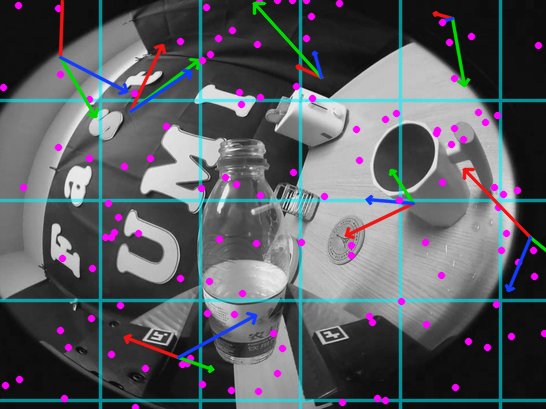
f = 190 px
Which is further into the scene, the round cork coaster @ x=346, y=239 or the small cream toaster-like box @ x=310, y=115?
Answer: the small cream toaster-like box
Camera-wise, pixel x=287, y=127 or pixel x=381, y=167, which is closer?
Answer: pixel x=381, y=167
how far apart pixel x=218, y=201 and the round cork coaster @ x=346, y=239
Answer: about 9.7 inches
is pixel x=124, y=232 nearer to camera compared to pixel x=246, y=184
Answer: no
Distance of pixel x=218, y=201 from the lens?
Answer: about 4.1 inches
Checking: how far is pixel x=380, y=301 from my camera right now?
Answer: about 6.4 inches
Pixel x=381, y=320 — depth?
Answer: about 2.7 inches
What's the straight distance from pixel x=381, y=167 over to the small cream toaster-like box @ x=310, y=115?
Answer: about 13.2 inches
